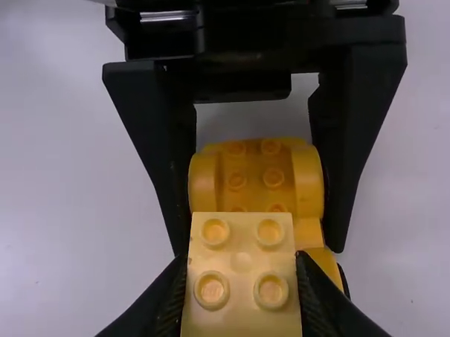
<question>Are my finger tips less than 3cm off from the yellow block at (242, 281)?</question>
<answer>Yep.</answer>
